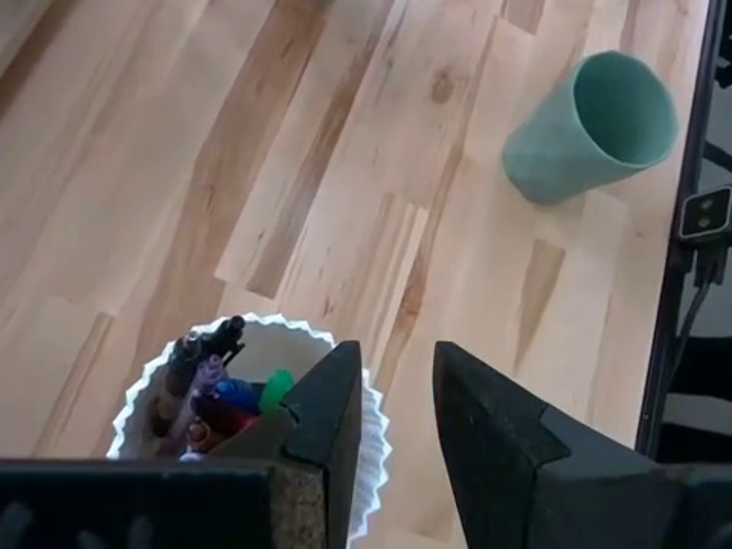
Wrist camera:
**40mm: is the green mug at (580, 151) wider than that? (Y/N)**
Y

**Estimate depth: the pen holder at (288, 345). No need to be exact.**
226mm

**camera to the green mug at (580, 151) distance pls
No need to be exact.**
337mm

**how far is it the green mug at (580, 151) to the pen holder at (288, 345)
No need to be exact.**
245mm

